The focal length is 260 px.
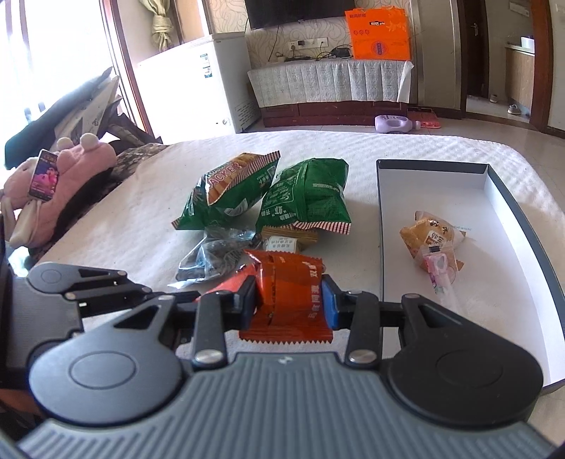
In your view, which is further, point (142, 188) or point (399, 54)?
point (399, 54)

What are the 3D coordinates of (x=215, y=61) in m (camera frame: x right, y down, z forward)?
(-0.529, -1.129, 1.607)

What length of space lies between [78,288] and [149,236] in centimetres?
21.5

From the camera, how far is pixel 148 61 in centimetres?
172.4

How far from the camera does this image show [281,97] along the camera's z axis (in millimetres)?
1895

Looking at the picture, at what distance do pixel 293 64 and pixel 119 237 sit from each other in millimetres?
1791

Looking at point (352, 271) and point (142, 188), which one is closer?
point (352, 271)

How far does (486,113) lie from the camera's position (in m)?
1.852

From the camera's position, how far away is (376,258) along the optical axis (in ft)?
0.842

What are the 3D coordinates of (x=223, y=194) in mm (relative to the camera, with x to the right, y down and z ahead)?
(-66, -23, 257)

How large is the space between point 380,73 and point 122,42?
2.233 meters

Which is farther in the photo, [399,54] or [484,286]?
[399,54]

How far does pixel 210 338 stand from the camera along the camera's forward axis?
0.208ft

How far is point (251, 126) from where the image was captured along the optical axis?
215.8cm

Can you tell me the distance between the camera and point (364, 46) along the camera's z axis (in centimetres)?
144.6

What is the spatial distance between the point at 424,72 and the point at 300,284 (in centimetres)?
225.0

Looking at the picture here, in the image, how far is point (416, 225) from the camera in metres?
0.217

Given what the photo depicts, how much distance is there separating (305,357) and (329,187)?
232mm

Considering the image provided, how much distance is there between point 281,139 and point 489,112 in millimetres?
2546

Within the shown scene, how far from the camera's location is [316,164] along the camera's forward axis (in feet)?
1.000

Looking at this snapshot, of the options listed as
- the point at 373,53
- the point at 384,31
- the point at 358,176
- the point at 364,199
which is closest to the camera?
the point at 364,199

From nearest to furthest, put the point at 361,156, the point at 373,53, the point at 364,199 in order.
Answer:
the point at 364,199, the point at 361,156, the point at 373,53

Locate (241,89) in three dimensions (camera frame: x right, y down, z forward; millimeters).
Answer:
(-391, -1049, 1941)
